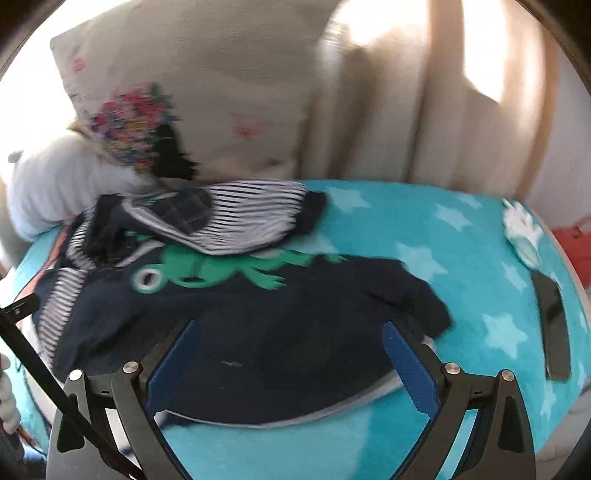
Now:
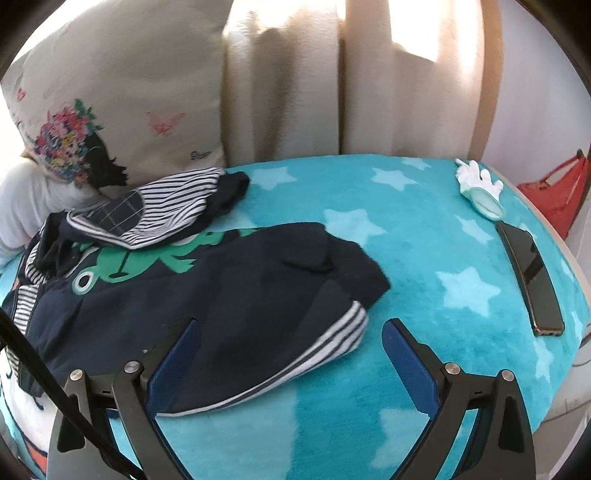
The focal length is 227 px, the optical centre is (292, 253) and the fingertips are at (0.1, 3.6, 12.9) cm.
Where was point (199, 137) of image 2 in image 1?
[279, 146]
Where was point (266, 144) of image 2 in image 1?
[338, 162]
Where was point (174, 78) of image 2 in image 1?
[268, 84]
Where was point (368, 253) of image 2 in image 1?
[435, 292]
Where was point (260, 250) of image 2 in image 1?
[349, 279]
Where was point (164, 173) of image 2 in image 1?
[236, 175]
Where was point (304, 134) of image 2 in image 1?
[376, 158]
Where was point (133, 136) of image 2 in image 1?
[212, 133]
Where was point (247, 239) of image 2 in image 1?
[338, 267]
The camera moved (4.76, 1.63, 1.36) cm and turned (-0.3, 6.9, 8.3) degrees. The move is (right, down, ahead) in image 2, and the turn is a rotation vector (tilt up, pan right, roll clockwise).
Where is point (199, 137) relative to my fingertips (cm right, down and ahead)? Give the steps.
In image 1: (279, 146)
Lens distortion: too large to triangulate
Estimated depth ~ 23.0 cm
Right of the camera ~ -11.1 cm
Down from the camera ~ -13.9 cm
From the fingertips = (right, down, depth) - fingertips = (-11.1, -13.9, 23.0) - (0.1, 3.6, 12.9) = (-11.2, -17.5, 10.1) cm
Between the fingers? no
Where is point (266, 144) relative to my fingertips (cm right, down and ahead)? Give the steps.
In image 1: (338, 162)
Lens distortion: too large to triangulate
Estimated depth ~ 29.9 cm
Right of the camera ~ -3.7 cm
Down from the camera ~ -15.6 cm
From the fingertips = (right, down, depth) - fingertips = (-3.7, -15.6, 29.9) - (0.1, 3.6, 12.9) = (-3.8, -19.2, 17.0) cm
Between the fingers? no
